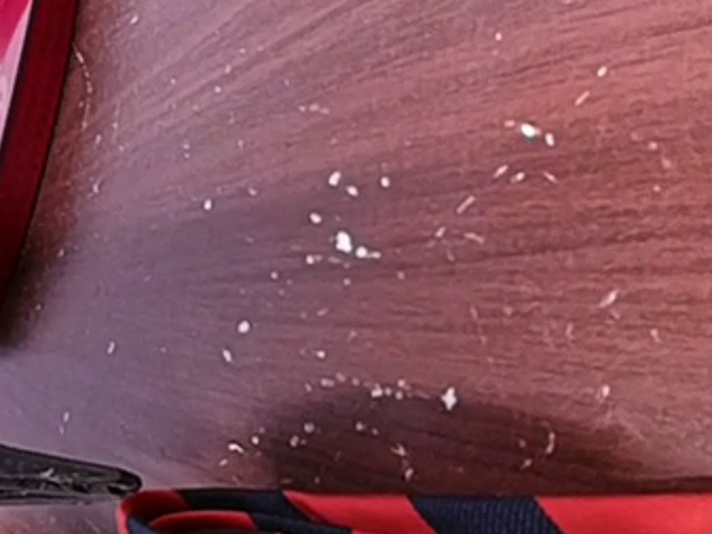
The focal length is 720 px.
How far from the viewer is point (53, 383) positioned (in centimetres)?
27.9

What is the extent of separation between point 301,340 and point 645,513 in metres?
0.090

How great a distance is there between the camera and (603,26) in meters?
0.114

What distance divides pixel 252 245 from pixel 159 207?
0.059m

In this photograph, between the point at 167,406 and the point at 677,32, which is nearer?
the point at 677,32

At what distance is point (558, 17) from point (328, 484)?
104mm

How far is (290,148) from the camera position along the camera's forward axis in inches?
6.87

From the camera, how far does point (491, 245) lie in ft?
0.411

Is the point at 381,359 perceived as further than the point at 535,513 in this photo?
Yes

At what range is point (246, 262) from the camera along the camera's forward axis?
0.598 ft

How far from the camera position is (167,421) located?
0.664ft

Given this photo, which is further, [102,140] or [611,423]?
[102,140]

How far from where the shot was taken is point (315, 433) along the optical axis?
15.3cm

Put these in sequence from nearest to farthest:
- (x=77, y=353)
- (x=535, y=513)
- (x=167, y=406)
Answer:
(x=535, y=513) → (x=167, y=406) → (x=77, y=353)

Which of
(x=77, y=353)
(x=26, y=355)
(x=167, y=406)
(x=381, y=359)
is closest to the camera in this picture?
(x=381, y=359)

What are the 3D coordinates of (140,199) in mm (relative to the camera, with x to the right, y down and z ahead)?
(-73, -24, 237)

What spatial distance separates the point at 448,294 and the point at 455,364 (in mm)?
13

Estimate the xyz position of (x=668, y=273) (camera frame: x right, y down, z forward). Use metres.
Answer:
(0.046, 0.000, 0.100)

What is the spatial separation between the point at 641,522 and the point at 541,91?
0.074 m

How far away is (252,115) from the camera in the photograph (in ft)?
0.623

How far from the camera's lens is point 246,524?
121mm

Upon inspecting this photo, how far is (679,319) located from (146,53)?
21.8 centimetres

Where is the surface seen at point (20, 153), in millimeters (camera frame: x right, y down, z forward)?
(-158, -56, 312)
